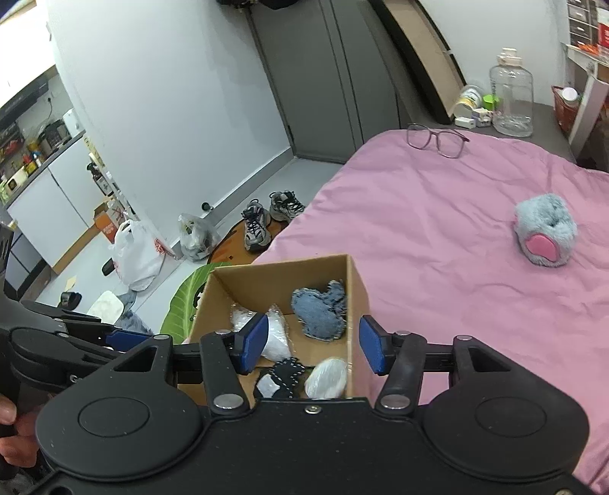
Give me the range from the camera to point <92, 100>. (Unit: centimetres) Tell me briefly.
Point <92, 100> sits 72.6 centimetres from the camera.

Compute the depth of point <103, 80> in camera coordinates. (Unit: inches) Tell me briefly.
Along the camera's viewing axis, point <103, 80> is 28.5 inches out.

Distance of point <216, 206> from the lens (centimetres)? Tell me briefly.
The camera is separated from point <216, 206> by 134.0 centimetres.

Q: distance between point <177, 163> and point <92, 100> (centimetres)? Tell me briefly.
The estimated distance from point <92, 100> to point <177, 163> is 51.3 centimetres.

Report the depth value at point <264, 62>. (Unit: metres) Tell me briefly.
Seen from the camera, point <264, 62> lies at a depth of 1.268 metres.

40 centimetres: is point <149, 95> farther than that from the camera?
yes

